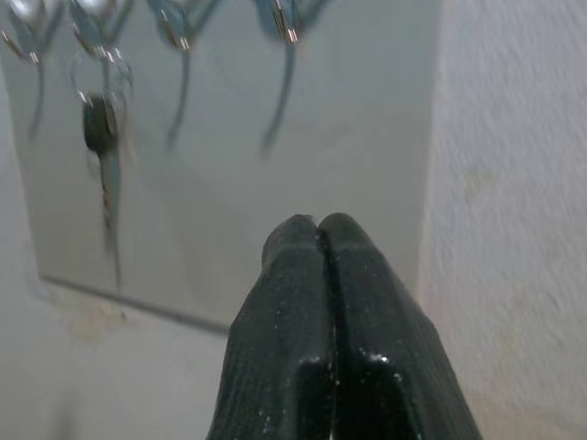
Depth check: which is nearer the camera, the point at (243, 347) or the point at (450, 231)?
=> The point at (243, 347)
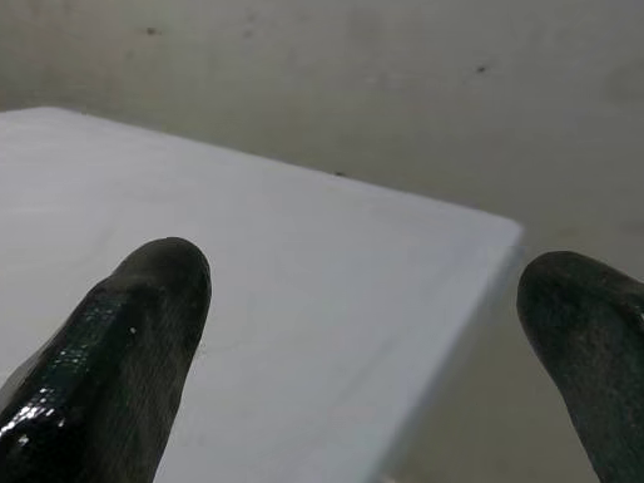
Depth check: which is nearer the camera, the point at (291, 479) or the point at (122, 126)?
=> The point at (291, 479)
